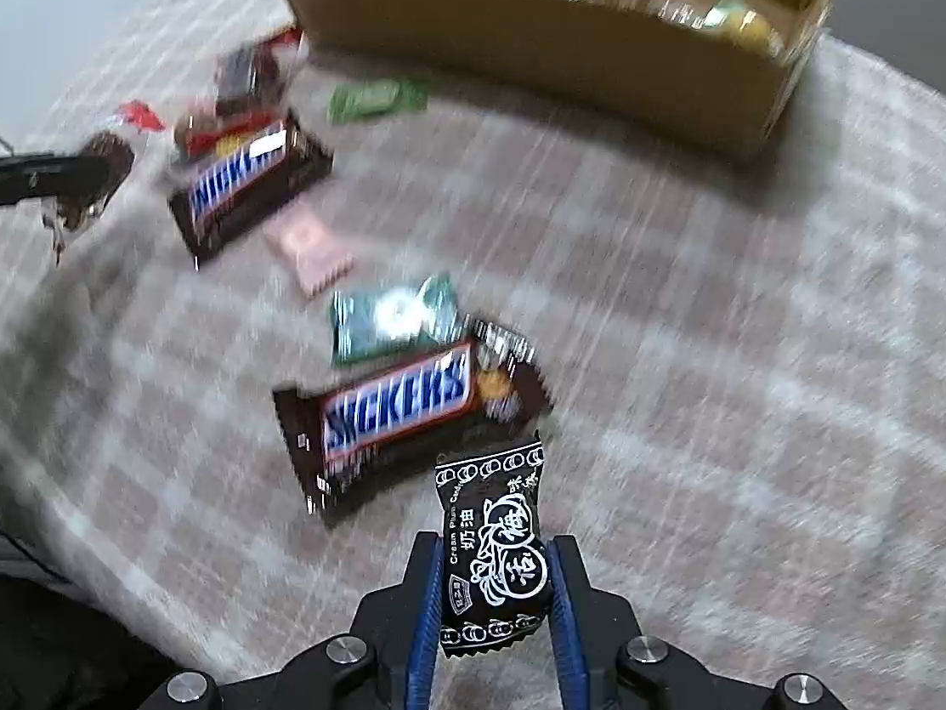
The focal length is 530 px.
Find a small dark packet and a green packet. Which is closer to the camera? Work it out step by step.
Small dark packet: at (496, 583), depth ~ 10.8 cm
Green packet: at (402, 318), depth ~ 17.8 cm
Depths: 10.8 < 17.8
Closer: small dark packet
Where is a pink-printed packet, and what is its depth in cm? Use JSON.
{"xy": [317, 257], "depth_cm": 19.5}
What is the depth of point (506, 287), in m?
0.18
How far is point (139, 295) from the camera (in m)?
0.20
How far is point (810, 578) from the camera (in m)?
0.14
